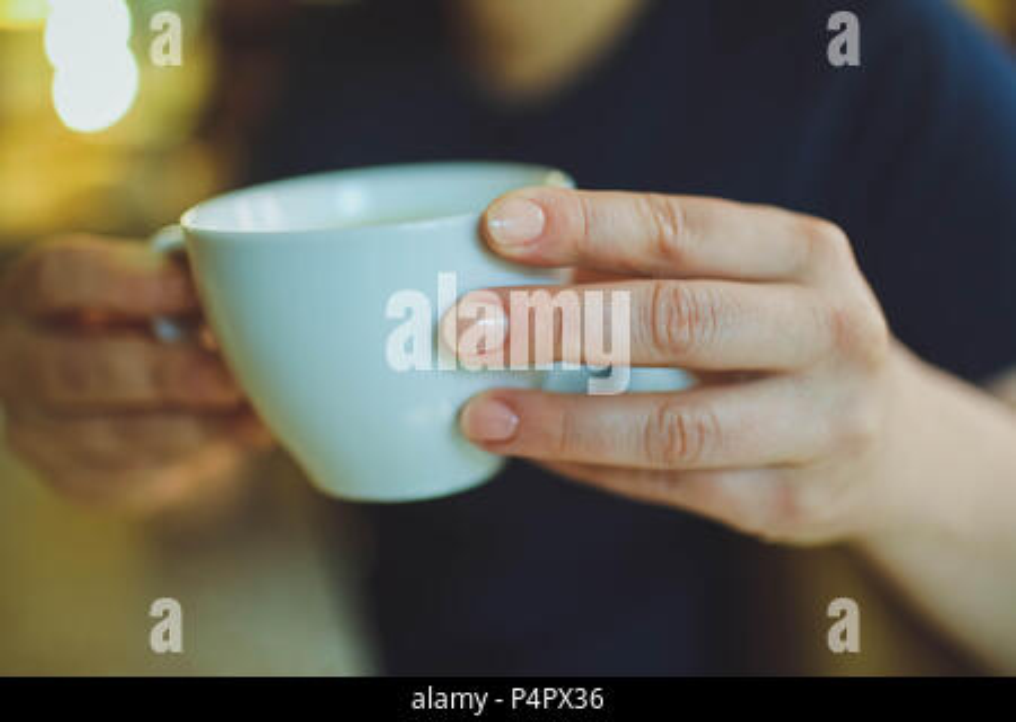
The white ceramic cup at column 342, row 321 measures 3.5 in across.
